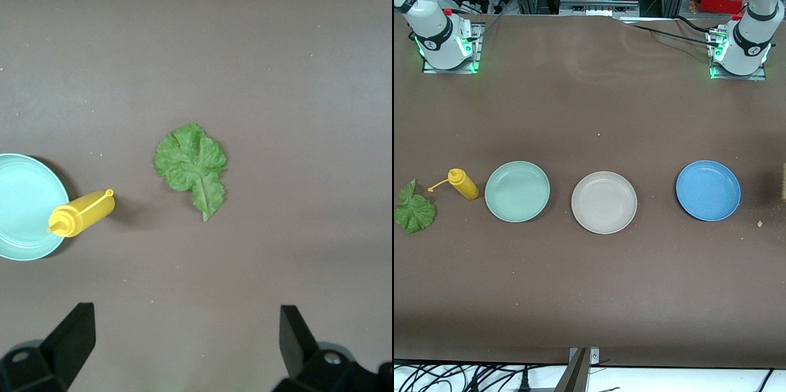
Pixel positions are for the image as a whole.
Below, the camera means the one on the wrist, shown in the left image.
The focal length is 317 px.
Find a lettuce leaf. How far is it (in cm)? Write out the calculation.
Position in the image: (193, 168)
Edge pixels: (165, 137), (224, 195)
Size in the image = sqrt((224 - 165)^2 + (195 - 137)^2) = 83 px
True size ≈ 14.4 cm
Depth = focal length * true size / size in the image = 317 * 14.4 / 83 = 55.0 cm
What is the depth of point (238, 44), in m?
0.523
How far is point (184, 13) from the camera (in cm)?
51.8
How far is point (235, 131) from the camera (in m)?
0.549
